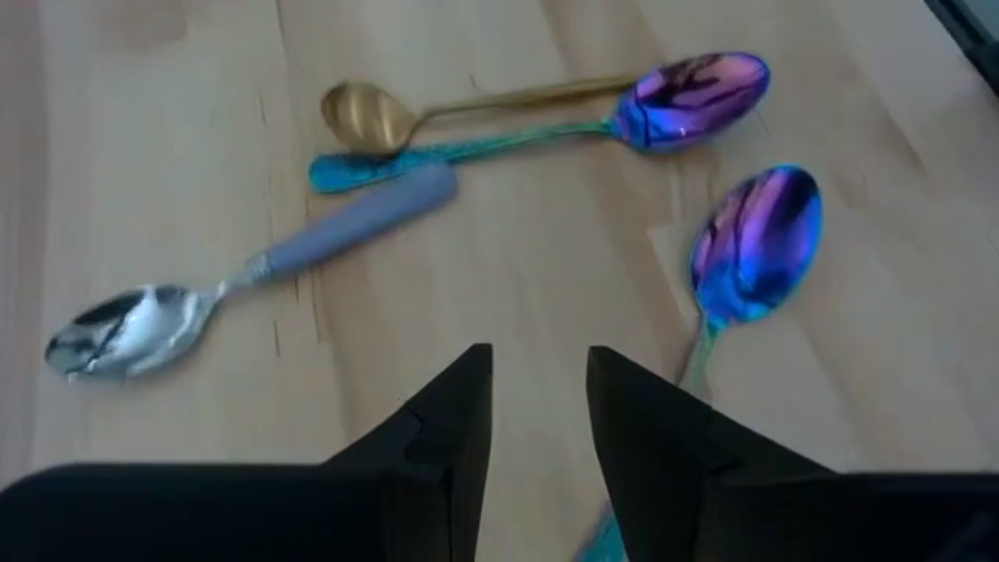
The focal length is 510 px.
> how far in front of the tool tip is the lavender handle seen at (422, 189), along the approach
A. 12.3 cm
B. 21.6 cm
A
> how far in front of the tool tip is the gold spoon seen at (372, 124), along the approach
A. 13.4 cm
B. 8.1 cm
A
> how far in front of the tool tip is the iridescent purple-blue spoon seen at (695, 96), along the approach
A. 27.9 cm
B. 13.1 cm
B
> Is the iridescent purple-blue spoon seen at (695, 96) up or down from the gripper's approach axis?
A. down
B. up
B
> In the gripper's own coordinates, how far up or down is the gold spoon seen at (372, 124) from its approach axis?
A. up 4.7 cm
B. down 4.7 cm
A
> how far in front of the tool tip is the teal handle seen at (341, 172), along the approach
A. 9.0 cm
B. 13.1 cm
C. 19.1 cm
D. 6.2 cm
B
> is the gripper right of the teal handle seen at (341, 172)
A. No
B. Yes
B
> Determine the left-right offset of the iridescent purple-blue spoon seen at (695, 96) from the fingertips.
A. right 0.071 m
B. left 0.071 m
A
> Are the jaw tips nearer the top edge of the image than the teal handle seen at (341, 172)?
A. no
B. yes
A
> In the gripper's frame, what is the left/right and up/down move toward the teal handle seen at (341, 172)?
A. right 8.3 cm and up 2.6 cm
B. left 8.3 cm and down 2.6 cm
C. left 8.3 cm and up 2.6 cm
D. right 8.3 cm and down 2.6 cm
C
